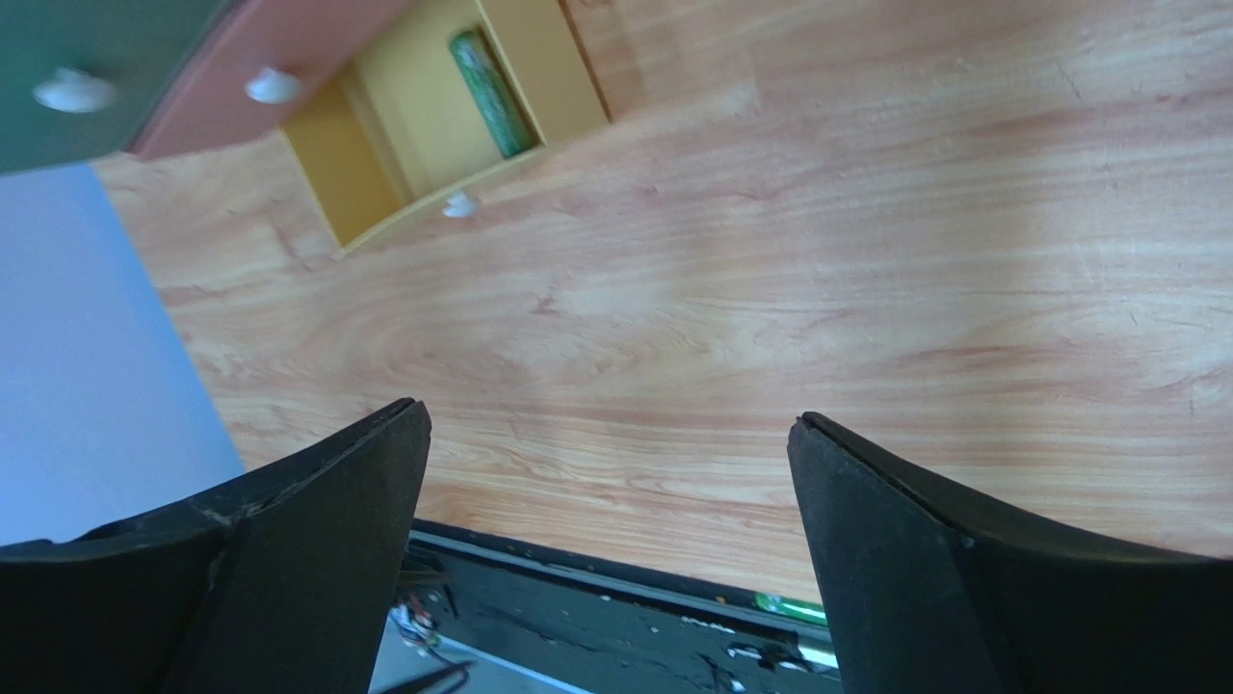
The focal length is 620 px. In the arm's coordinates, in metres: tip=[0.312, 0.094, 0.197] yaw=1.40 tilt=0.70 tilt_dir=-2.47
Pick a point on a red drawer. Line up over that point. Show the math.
Red drawer: at (297, 37)
Going straight down, the gripper lands at: (819, 239)
Offset right in the picture ~ -0.188 m
Offset up in the picture ~ 0.087 m
Picture right, in the arm's axes = (cos(yaw), sin(yaw)) = (cos(1.40), sin(1.40)) = (0.170, 0.985)
Picture up, in the arm's axes = (-sin(yaw), cos(yaw)) = (-0.985, 0.170)
Move = offset right * picture right + offset up * picture up = -0.188 * (0.170, 0.985) + 0.087 * (-0.985, 0.170) = (-0.118, -0.170) m
Goal = tip + move = (0.312, 0.094) + (-0.118, -0.170) = (0.194, -0.076) m
Length of the move = sqrt((-0.118)**2 + (-0.170)**2) = 0.207 m
Lined up before the move (within 0.02 m)? 0.207 >= 0.02, so no
